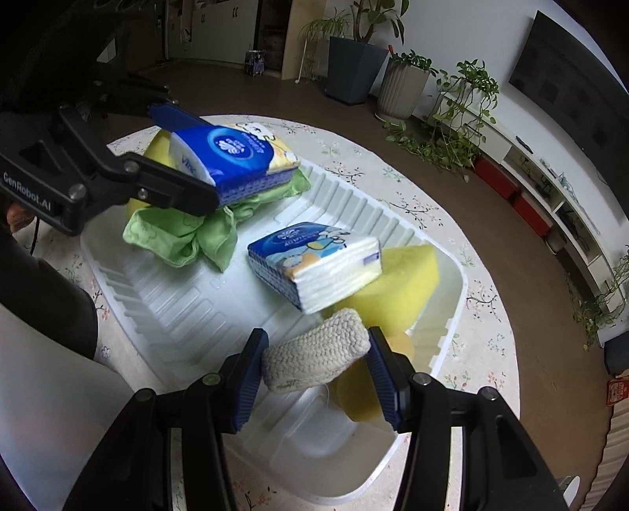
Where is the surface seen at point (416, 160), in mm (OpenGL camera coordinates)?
(578, 644, -1182)

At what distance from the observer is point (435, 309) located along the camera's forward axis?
0.164 metres

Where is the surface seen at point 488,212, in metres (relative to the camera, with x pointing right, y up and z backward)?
(0.987, 0.348, -1.080)

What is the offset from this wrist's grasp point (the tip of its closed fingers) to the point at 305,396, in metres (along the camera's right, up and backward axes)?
(-0.007, -0.038, -0.003)

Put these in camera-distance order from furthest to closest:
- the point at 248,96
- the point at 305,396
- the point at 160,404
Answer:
the point at 248,96
the point at 305,396
the point at 160,404

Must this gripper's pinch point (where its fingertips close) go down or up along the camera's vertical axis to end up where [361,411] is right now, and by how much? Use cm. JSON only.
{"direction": "down", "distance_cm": 3.4}

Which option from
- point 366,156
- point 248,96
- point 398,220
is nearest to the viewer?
point 398,220

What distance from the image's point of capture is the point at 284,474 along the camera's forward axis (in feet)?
0.284

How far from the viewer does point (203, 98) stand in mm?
1347

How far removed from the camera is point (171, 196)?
0.086 meters

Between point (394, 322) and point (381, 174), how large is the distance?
20.3 centimetres

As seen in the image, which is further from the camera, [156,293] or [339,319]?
[156,293]

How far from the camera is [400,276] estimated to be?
0.122 m

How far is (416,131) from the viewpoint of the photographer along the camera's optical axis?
4.404 ft

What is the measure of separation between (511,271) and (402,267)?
1181mm

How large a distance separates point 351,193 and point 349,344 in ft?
0.434

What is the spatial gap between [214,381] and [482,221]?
134.8 centimetres

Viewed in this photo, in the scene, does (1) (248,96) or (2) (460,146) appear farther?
(1) (248,96)

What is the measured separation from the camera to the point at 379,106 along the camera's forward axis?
1.327 metres

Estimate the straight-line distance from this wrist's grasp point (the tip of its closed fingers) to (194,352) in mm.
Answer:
78

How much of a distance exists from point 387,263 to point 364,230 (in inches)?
2.80

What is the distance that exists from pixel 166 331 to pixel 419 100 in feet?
6.124

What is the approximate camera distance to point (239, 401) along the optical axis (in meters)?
0.071

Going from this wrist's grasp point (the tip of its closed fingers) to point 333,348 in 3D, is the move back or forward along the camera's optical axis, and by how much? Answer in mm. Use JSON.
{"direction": "back", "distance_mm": 25}

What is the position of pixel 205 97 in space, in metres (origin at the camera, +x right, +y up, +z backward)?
(-0.849, 1.359, -1.356)

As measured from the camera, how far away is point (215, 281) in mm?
160

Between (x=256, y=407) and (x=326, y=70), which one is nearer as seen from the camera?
(x=256, y=407)
